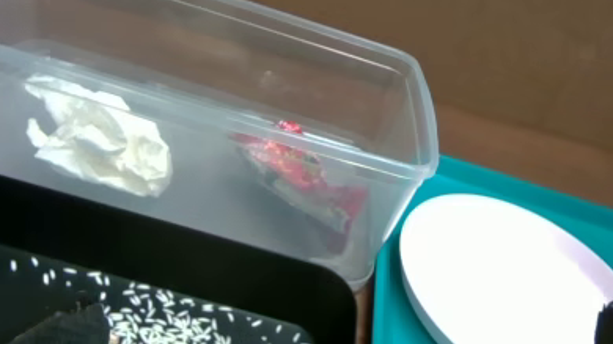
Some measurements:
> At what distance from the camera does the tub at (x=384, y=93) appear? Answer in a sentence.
I'd say 42.7 cm.
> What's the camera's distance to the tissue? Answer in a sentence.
It's about 28.3 cm away.
